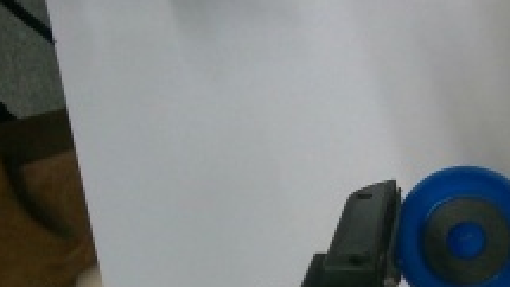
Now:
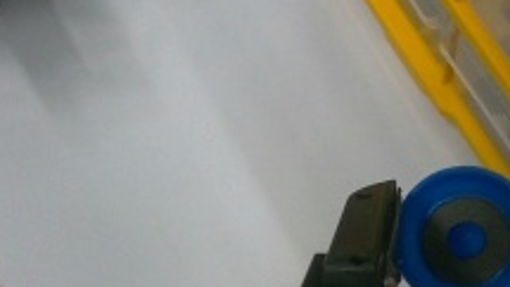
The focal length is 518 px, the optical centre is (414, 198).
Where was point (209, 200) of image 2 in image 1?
[341, 169]
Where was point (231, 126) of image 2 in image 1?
[383, 89]
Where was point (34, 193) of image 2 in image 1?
[145, 115]
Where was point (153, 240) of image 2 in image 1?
[267, 201]
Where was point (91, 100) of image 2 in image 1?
[229, 24]
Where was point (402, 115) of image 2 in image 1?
out of view
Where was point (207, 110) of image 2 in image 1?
[359, 64]
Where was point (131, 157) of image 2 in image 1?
[262, 99]
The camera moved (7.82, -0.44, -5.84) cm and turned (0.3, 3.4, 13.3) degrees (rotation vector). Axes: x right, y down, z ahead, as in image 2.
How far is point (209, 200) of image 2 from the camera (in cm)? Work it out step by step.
In image 1: (341, 169)
Lens distortion: small
With the camera's turn undone = (341, 169) rotated by (-0.3, -3.4, -13.3) degrees = (305, 193)
Parallax in x = 305 - 209 = 96 px
Pixels from centre = 305 - 414 = -109 px
Depth = (focal length × move right - pixels from centre × move ahead) / parallax = (518 × 7.82 - (-109) × (-5.84)) / 96 = (4050.76 - 636.56) / 96 = 3414.2 / 96 = 35.6 cm
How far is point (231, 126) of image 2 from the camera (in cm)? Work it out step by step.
In image 1: (383, 89)
Lens distortion: small
With the camera's turn undone = (383, 89) rotated by (-0.3, -3.4, -13.3) degrees = (328, 105)
Parallax in x = 328 - 231 = 97 px
Pixels from centre = 328 - 414 = -86 px
Depth = (focal length × move right - pixels from centre × move ahead) / parallax = (518 × 7.82 - (-86) × (-5.84)) / 97 = (4050.76 - 502.24) / 97 = 3548.52 / 97 = 36.6 cm
